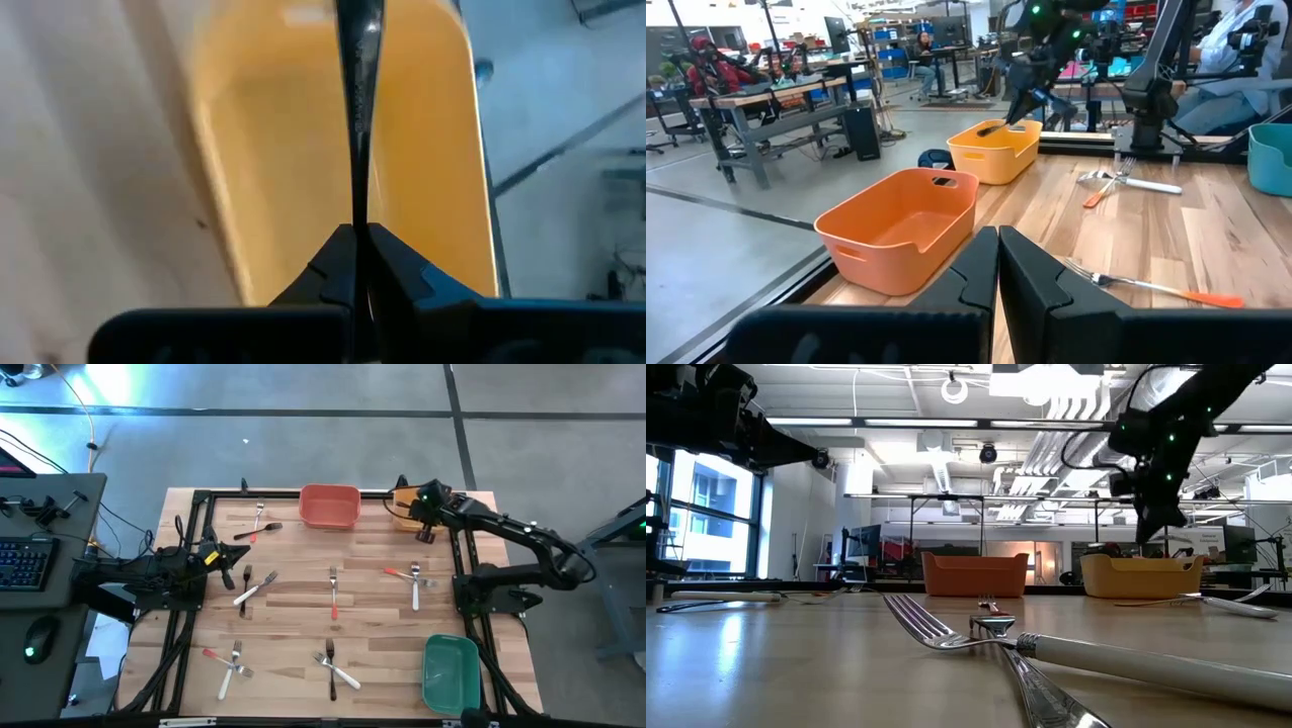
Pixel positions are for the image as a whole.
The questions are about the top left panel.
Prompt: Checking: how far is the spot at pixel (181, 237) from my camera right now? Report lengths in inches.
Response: The depth is 7.0 inches.

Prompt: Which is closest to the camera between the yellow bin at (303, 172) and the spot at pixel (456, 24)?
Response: The spot at pixel (456, 24), by the look of it.

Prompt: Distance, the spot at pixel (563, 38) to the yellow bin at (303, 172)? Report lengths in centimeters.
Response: Approximately 261.8 centimeters.

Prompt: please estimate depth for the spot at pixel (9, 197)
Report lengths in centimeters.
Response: Maybe 14.2 centimeters.

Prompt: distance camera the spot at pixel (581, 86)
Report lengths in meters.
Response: Maybe 2.271 meters.

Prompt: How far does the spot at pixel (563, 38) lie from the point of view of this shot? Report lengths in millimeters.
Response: Looks like 2115 millimeters.

